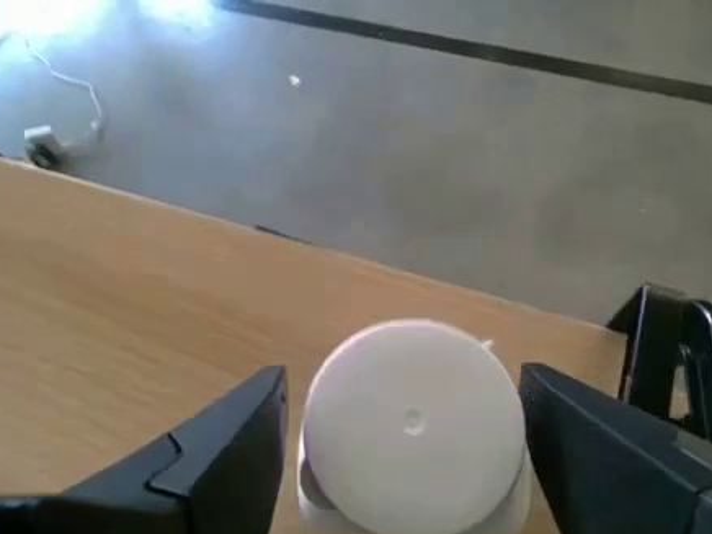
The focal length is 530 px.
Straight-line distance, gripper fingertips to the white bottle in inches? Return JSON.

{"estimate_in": 1.0}

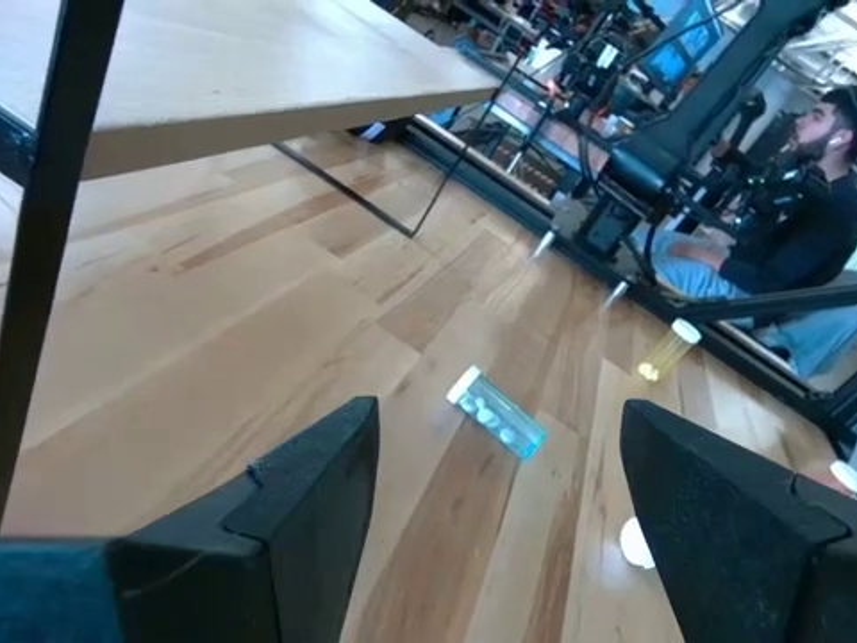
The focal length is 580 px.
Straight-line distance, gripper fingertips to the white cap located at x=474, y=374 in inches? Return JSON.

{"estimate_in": 9.9}

